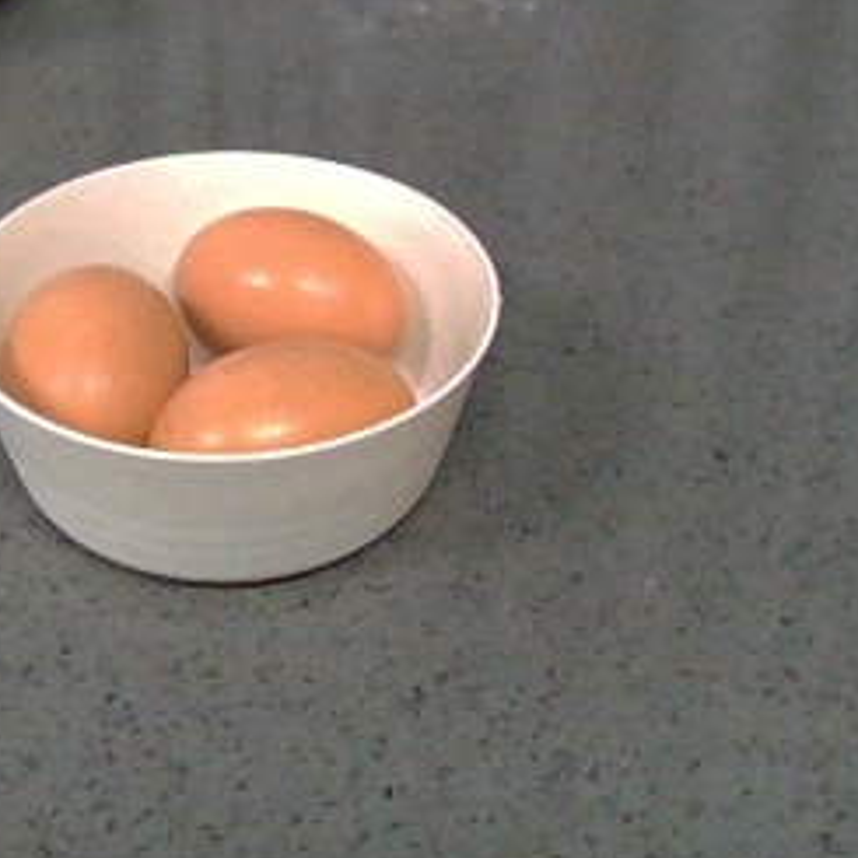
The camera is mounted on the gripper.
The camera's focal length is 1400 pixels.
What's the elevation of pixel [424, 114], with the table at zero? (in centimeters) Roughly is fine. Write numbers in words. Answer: Zero centimetres.
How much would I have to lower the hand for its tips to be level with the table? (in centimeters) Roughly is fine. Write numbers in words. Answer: Fourteen centimetres.
